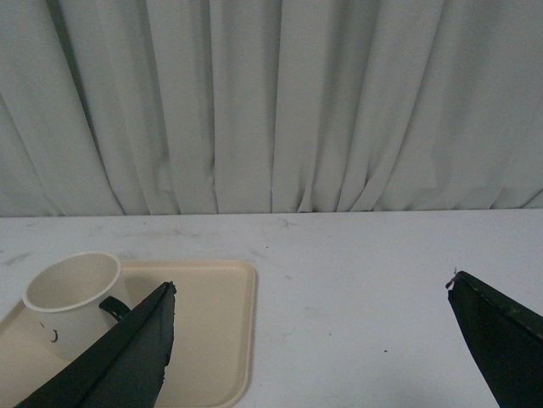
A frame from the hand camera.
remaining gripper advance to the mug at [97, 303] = 16cm.
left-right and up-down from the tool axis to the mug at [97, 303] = 18cm to the left; 18cm down.
